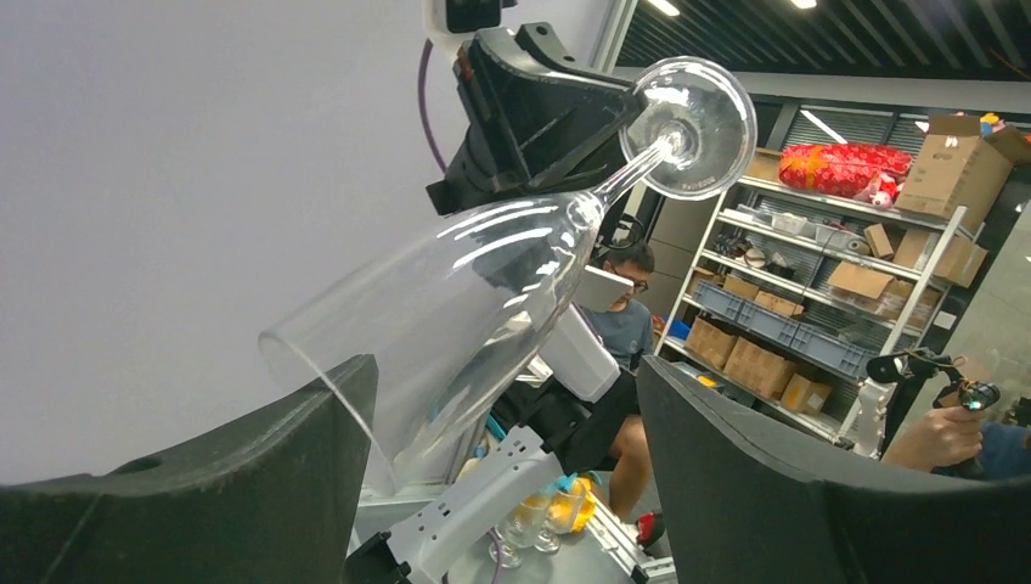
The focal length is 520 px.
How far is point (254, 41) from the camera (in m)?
0.569
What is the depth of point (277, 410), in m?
0.100
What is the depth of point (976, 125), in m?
2.870
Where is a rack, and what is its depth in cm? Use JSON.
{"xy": [804, 340], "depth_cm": 352.1}
